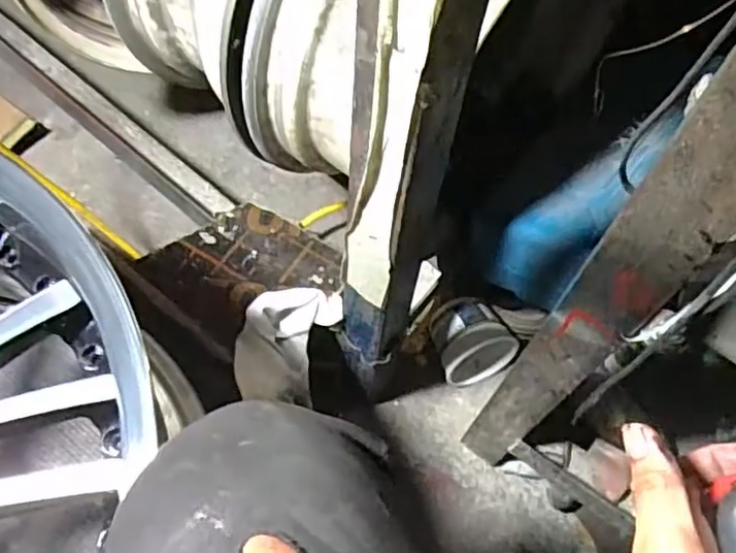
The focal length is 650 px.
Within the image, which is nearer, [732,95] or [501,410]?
[732,95]

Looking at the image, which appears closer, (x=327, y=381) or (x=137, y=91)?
(x=327, y=381)

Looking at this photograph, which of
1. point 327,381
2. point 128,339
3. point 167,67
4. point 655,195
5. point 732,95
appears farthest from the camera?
point 327,381

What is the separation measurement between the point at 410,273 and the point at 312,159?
0.558ft

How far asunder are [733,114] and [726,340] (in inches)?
27.74

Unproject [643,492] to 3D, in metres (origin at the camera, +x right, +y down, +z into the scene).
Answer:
(0.120, 0.094, 0.283)

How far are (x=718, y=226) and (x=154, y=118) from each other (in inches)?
36.08

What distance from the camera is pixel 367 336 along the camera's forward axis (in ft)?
2.035

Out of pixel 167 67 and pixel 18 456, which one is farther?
pixel 167 67

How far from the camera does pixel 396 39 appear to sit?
1.019 feet

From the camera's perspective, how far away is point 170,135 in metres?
1.006

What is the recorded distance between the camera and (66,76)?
87.6 centimetres

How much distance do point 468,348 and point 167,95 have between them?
0.628 meters

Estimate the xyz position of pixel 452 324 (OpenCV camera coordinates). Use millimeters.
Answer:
(99, 57, 770)

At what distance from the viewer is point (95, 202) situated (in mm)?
937

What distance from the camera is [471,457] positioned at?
0.777m

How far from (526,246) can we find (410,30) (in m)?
0.376

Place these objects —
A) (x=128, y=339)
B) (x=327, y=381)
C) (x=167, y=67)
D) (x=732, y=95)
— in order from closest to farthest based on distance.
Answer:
1. (x=732, y=95)
2. (x=128, y=339)
3. (x=167, y=67)
4. (x=327, y=381)

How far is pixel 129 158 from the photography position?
0.795 meters

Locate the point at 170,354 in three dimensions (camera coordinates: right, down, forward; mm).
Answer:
(-188, 74, 620)

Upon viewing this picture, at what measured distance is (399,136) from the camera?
0.362m

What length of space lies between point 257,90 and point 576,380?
1.157ft

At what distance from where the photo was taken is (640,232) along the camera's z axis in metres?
0.334
